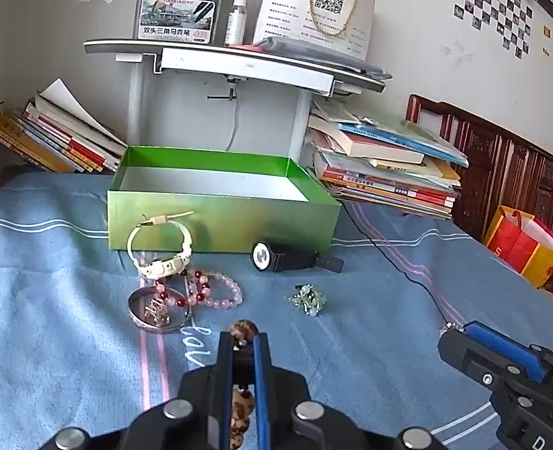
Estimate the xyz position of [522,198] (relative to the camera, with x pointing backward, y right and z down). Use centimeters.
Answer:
(-116.0, 101.1, -12.8)

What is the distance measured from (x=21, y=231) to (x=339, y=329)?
398mm

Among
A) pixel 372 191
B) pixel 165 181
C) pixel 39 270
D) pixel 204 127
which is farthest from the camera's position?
pixel 204 127

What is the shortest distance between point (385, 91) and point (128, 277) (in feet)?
2.537

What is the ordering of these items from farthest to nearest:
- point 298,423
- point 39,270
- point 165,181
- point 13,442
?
point 165,181, point 39,270, point 13,442, point 298,423

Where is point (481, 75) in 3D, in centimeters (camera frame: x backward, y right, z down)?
(-89.4, 66.0, -48.2)

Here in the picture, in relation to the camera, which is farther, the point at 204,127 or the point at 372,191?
the point at 204,127

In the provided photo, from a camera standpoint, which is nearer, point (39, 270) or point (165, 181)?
point (39, 270)

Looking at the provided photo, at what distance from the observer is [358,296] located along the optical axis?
1.262ft

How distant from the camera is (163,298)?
30.5 cm

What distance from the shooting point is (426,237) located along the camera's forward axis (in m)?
0.559

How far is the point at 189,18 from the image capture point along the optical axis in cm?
50.0

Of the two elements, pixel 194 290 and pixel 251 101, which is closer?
pixel 194 290

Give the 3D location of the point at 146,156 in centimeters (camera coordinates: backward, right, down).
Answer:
(-52.0, -20.4, -11.2)

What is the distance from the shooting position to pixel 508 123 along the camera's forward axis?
101.2cm

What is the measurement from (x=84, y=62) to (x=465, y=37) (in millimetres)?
1014

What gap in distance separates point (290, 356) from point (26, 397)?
215 millimetres

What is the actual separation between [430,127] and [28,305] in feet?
3.296

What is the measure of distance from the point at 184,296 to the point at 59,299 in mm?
122

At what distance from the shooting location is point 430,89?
86.0 cm

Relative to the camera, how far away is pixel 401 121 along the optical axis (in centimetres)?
73.5

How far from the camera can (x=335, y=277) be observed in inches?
16.15

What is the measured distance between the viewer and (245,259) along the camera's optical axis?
1.336 ft
